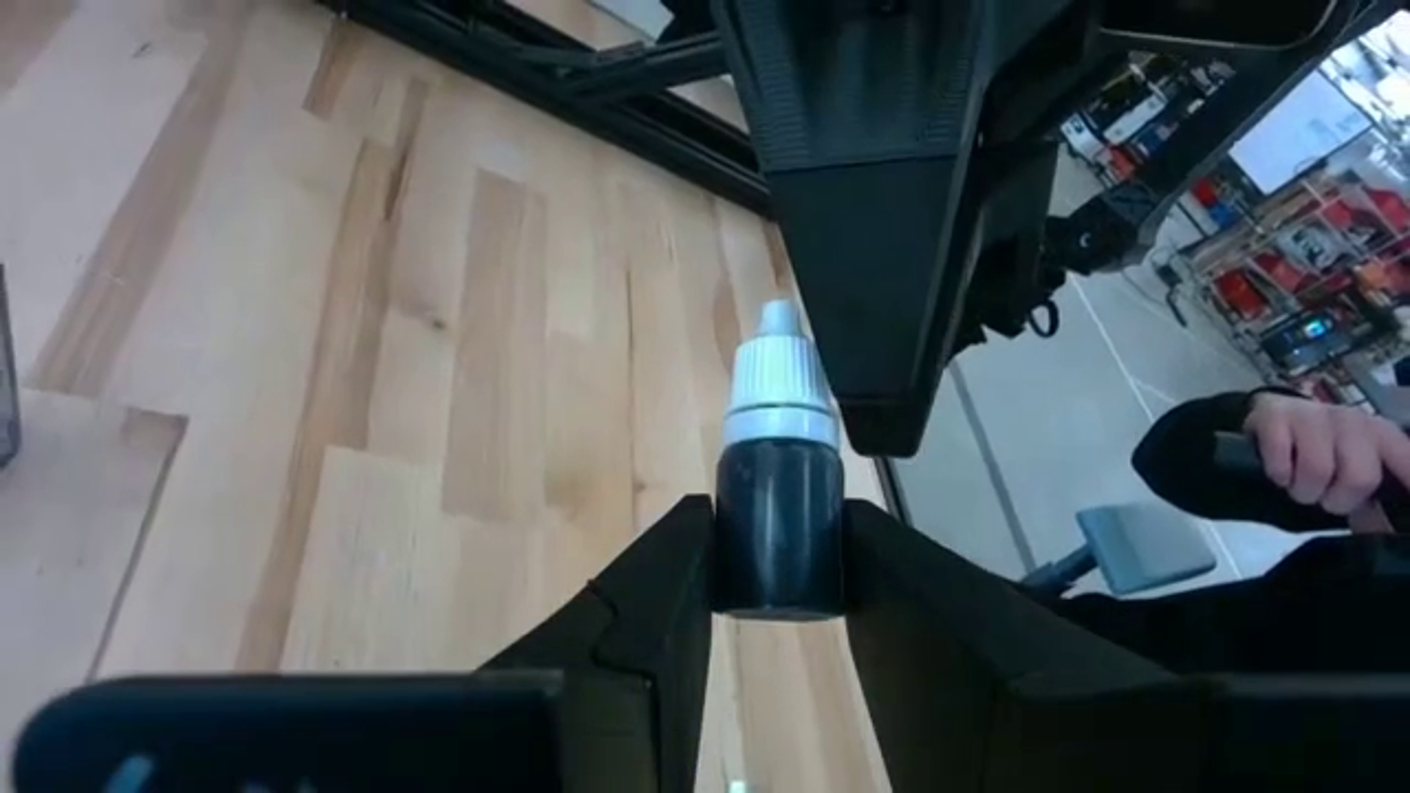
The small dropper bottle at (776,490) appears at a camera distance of ten centimetres.
